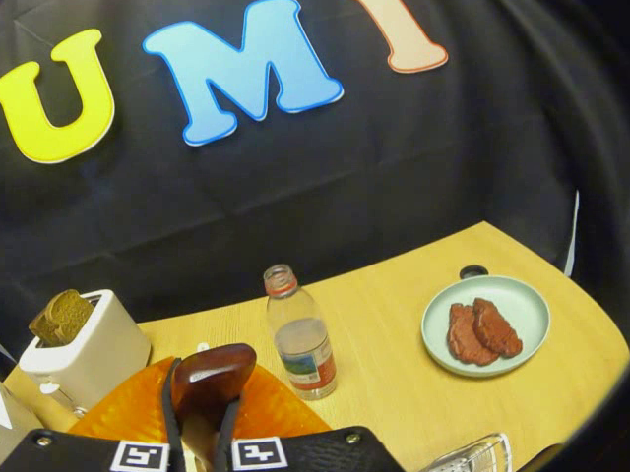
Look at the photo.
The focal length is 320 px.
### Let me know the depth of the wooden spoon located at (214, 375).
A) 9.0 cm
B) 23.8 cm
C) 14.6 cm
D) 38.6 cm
A)

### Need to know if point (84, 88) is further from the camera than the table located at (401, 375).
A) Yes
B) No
A)

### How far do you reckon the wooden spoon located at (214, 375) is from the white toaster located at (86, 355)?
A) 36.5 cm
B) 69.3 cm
A)

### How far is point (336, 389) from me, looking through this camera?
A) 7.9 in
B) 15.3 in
B)

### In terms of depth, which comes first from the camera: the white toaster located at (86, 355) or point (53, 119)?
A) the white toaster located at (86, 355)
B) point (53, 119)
A)

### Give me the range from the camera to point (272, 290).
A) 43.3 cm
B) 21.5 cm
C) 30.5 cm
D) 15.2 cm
C)

